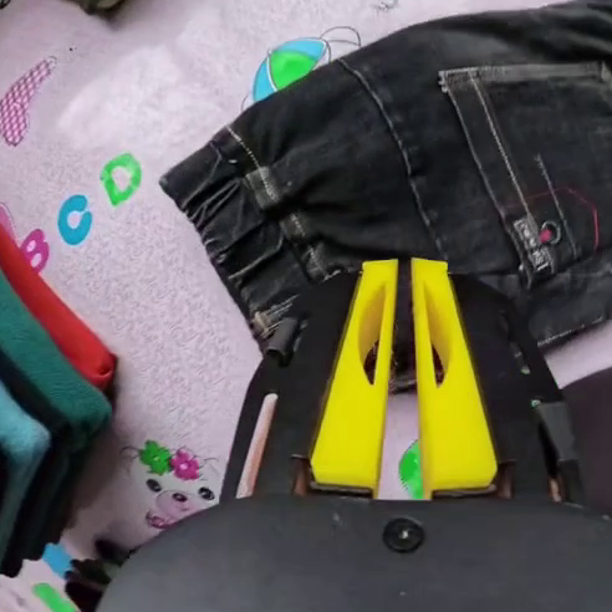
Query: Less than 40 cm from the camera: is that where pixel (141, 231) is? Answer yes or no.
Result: Yes.
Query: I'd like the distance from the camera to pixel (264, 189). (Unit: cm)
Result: 20.8 cm.
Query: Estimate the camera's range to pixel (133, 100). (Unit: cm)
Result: 26.0 cm.
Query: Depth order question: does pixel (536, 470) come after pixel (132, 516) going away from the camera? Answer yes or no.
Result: No.
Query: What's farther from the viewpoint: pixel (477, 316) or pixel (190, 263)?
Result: Pixel (190, 263).
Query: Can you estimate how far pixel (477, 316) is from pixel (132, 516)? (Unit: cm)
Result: 40.4 cm.
